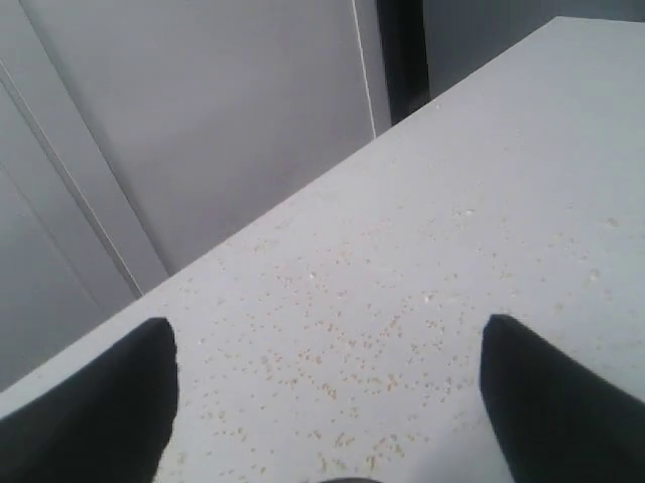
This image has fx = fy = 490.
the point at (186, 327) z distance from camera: 34.9 cm.
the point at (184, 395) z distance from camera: 30.4 cm.
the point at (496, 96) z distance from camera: 51.7 cm.
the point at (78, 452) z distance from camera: 7.6 cm.
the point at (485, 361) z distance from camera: 11.7 cm.
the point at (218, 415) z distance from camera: 28.8 cm.
